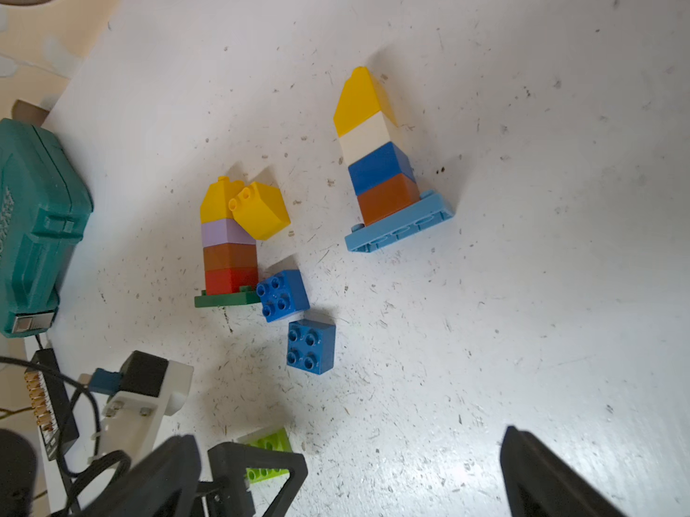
If one sentence says the lilac brick at pixel (222, 231) is not left of centre and another says the lilac brick at pixel (222, 231) is not right of centre, which sentence is correct, the second or the first?
The second
If the lilac brick at pixel (222, 231) were pushed a little toward the right edge of the frame, would it get farther from the centre?
No
